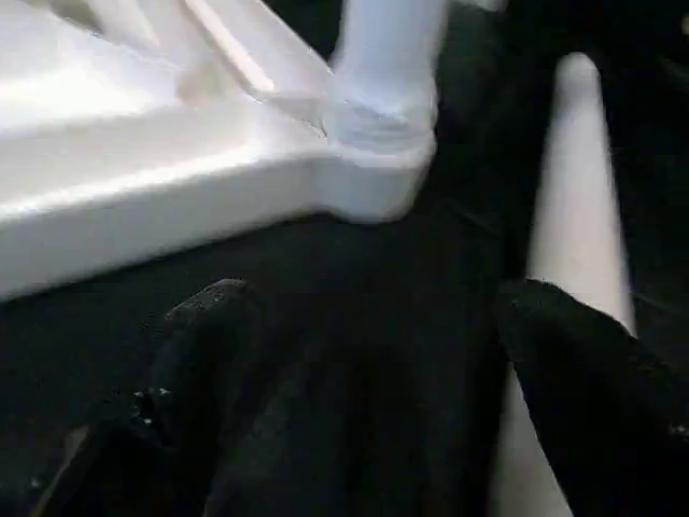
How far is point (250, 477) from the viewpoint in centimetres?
15.4

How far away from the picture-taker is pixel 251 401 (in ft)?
0.57

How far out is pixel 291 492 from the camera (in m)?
0.15

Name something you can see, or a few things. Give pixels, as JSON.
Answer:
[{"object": "loose leg", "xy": [571, 194]}]

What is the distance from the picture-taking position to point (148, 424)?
6.1 centimetres
